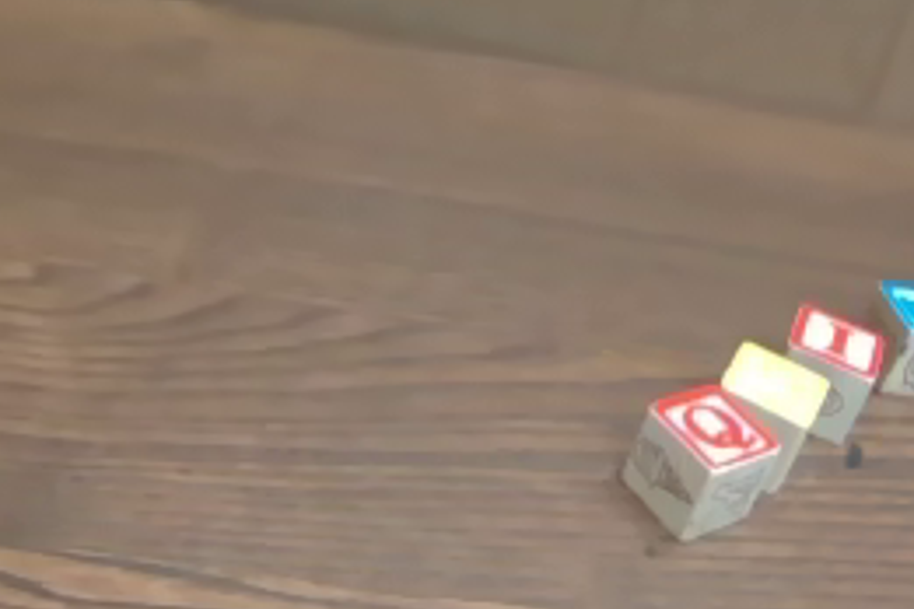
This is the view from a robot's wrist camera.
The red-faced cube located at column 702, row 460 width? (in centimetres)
About 4.0 centimeters.

